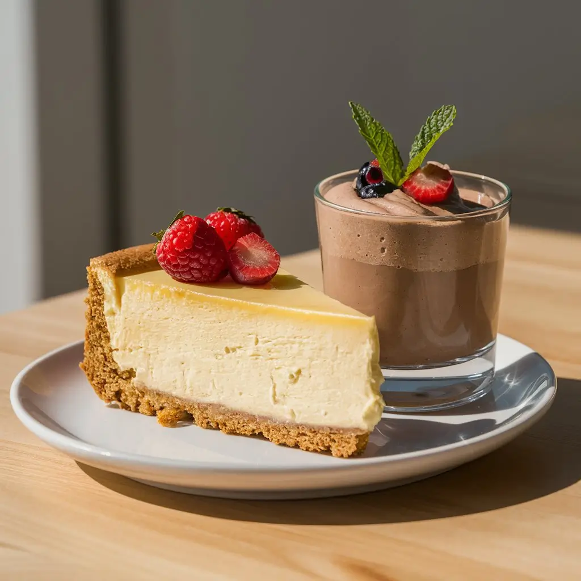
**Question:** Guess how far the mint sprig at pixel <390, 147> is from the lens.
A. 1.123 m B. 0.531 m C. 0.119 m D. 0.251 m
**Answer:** B

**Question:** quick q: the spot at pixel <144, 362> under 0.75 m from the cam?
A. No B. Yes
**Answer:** B

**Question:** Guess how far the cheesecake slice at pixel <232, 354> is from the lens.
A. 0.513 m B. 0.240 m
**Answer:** A

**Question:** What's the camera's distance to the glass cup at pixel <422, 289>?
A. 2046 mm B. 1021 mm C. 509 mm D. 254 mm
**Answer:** C

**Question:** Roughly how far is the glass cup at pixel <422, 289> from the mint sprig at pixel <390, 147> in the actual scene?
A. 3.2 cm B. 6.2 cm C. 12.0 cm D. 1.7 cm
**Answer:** B

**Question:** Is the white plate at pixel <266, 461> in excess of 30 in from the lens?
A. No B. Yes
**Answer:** A

